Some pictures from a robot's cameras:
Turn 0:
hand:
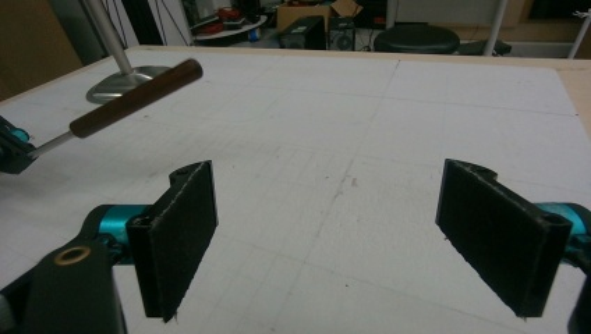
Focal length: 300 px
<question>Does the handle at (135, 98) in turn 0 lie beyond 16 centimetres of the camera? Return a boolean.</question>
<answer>True</answer>
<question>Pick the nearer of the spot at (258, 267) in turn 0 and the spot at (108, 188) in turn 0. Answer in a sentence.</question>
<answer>The spot at (258, 267) in turn 0 is nearer.</answer>
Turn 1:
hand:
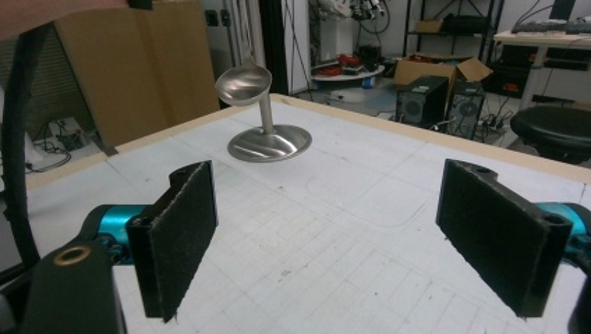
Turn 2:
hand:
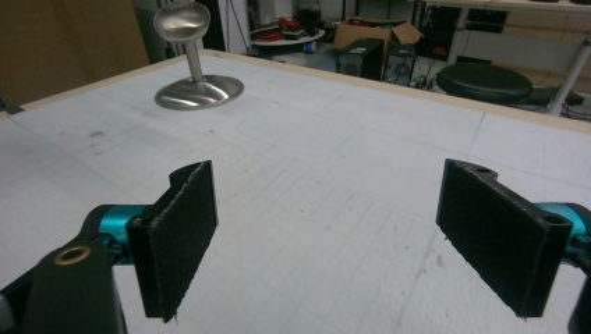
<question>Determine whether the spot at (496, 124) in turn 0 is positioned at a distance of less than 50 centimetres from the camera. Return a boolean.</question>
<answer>True</answer>
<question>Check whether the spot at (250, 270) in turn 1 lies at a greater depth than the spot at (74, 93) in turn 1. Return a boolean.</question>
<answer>False</answer>
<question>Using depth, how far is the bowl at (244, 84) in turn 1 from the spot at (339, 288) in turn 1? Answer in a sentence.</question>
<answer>My estimate is 31.4 centimetres.</answer>
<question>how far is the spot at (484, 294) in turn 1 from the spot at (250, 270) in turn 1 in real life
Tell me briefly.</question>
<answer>approx 20.7 centimetres</answer>
